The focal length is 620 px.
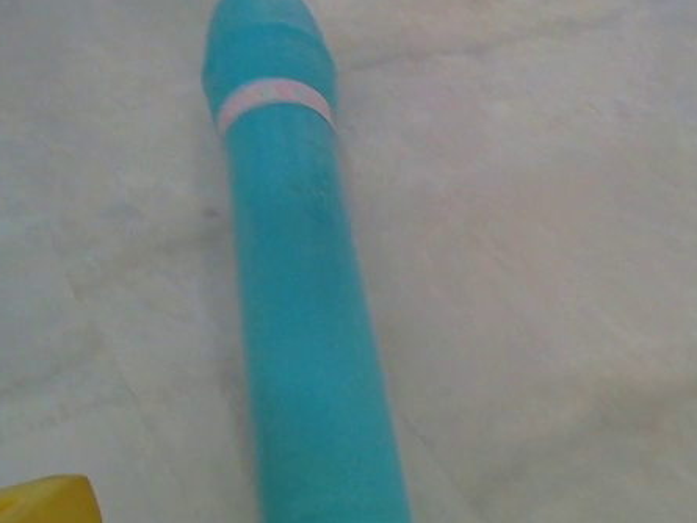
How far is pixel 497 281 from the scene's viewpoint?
184mm

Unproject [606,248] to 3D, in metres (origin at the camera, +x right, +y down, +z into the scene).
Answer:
(0.081, -0.004, 0.186)

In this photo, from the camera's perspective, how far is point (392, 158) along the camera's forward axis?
0.725 ft

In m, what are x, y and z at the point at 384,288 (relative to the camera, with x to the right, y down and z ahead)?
(0.011, 0.008, 0.187)

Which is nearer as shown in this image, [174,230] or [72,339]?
[72,339]

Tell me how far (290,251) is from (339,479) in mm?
59

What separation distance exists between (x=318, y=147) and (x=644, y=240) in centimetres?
10.5

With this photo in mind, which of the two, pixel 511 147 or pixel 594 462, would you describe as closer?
pixel 594 462

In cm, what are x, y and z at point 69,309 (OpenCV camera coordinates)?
(-8.7, 1.5, 19.8)

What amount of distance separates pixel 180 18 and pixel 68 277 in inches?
5.90

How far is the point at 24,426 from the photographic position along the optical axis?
17.5 cm

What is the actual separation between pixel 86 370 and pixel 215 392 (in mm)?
40

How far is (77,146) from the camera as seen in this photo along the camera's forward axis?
24.6cm

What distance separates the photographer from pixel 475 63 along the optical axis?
0.819 ft

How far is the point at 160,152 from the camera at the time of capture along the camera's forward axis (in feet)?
0.78

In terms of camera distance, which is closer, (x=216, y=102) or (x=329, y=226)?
(x=329, y=226)

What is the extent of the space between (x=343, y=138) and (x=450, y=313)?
86 mm

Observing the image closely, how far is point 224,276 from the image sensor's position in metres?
0.20

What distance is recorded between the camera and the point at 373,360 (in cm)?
14.5

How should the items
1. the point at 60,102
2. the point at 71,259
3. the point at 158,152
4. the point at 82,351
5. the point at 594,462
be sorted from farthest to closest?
1. the point at 60,102
2. the point at 158,152
3. the point at 71,259
4. the point at 82,351
5. the point at 594,462

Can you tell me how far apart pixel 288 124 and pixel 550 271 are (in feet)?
0.29

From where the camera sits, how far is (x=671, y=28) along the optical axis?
0.25 metres

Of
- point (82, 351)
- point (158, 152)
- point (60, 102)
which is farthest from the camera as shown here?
point (60, 102)
